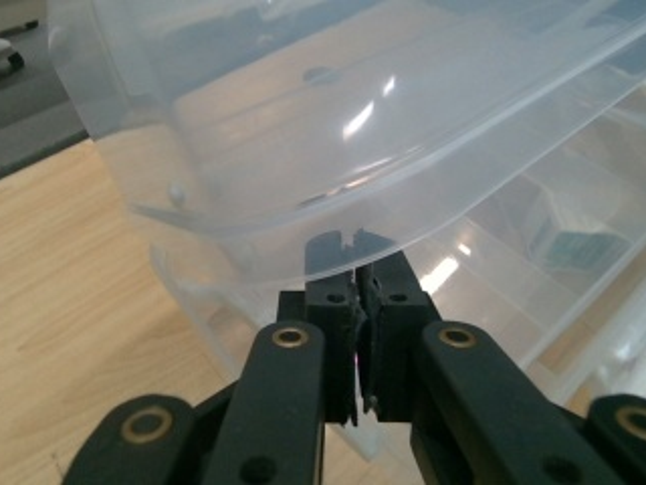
range to the spot at (548, 172) = 0.413 m
the spot at (75, 350)/the spot at (7, 49) closer to camera = the spot at (75, 350)
the spot at (540, 207) to the spot at (29, 195) dist = 0.448 m
far object the spot at (112, 199) vs the spot at (39, 108) = the spot at (39, 108)
the spot at (540, 207) depth value = 0.388 m
depth to the spot at (29, 195) = 0.373 m
the spot at (75, 350) / the spot at (39, 108) distance = 1.478 m
